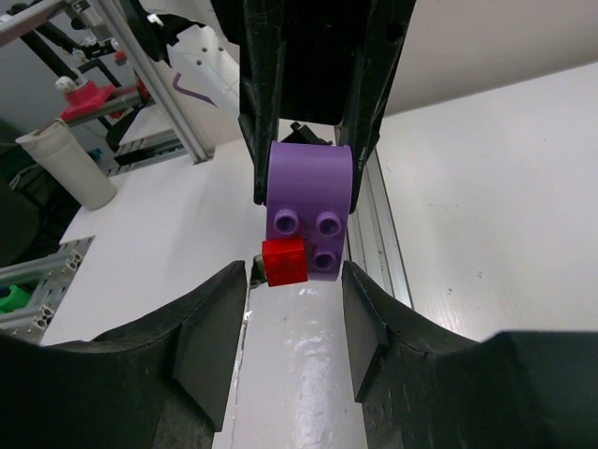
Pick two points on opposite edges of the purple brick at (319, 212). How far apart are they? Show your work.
True size ≈ 3.1 cm
Edge pixels: (267, 209), (348, 214)
Size in the image = √((348 − 267)² + (214 − 209)²) = 81 px
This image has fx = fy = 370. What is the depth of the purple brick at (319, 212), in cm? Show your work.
Distance from the camera = focal length × true size / size in the image = 370 × 3.1 / 81 = 14.2 cm
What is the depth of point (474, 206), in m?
0.504
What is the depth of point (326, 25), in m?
0.183
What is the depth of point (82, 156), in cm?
75.5
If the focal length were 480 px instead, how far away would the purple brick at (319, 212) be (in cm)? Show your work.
Distance from the camera = focal length × true size / size in the image = 480 × 3.1 / 81 = 18.4 cm
